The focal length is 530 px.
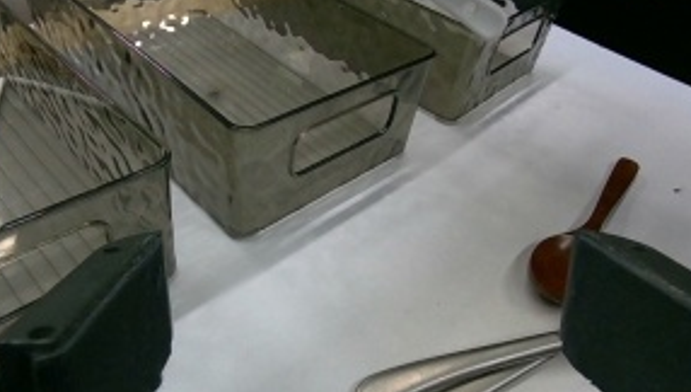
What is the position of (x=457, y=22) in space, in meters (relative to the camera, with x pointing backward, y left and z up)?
(-0.369, -0.077, 0.118)

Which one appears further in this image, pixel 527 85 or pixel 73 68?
pixel 527 85

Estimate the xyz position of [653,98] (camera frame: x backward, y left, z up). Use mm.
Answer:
(-499, -285, 90)

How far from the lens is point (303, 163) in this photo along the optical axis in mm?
344

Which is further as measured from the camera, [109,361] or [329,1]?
[329,1]

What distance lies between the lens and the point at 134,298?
80 millimetres

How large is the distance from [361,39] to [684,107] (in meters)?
0.330

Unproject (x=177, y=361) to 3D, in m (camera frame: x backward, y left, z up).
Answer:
(-0.232, 0.076, -0.075)

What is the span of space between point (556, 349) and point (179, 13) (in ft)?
1.336

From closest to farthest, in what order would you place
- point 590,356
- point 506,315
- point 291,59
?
point 590,356
point 506,315
point 291,59

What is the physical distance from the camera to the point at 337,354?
9.76 inches

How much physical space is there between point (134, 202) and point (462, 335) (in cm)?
17.2

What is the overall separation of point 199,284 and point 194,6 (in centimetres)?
31.1

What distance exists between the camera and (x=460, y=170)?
371 mm

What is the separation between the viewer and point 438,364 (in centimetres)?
25.1

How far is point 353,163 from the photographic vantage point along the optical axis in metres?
0.331

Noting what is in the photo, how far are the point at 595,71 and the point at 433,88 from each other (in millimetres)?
215

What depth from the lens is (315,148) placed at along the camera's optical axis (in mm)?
358

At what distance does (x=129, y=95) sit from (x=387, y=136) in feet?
0.528

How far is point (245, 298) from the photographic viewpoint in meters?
0.264

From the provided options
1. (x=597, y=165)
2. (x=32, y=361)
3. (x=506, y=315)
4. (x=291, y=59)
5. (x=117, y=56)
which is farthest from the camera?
(x=291, y=59)

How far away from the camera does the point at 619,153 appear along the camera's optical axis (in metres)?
0.421

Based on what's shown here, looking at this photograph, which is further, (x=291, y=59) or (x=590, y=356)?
(x=291, y=59)
